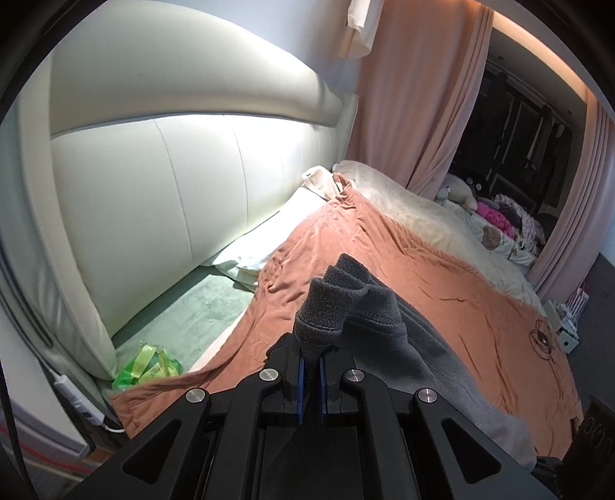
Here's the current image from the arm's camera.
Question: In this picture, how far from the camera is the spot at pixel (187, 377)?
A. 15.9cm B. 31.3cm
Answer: B. 31.3cm

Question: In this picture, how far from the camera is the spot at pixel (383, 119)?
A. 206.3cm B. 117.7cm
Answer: B. 117.7cm

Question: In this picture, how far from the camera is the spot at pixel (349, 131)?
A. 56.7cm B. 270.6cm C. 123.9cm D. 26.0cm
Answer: C. 123.9cm

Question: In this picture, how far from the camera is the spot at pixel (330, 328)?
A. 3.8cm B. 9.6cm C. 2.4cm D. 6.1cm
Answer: B. 9.6cm

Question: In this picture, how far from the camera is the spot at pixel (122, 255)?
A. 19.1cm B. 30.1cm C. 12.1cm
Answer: B. 30.1cm

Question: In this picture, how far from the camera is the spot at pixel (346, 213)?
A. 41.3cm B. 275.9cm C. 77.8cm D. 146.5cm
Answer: C. 77.8cm

